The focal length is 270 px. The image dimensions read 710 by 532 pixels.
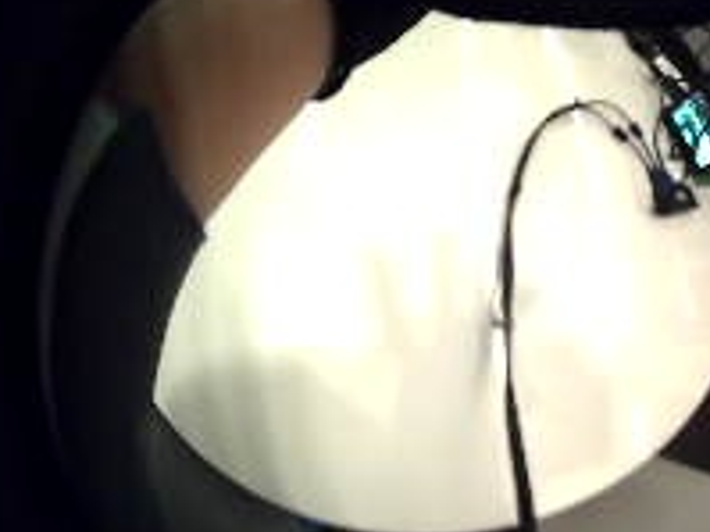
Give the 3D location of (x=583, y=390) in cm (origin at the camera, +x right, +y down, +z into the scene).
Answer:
(18.1, 10.6, 15.2)

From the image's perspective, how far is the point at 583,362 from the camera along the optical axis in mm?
159

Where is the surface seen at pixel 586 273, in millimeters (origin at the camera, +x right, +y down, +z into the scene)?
(199, 1, 177)

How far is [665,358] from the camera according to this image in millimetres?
134

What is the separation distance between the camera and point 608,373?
5.91 inches

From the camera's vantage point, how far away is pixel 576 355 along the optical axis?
16.2 cm

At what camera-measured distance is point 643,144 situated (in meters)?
0.193

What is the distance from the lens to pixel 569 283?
17.9 centimetres

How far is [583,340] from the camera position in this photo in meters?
0.164

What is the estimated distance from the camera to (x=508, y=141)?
210 millimetres

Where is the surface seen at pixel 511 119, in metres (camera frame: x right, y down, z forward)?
(0.137, -0.150, 0.215)

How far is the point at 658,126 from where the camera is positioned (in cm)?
19.3
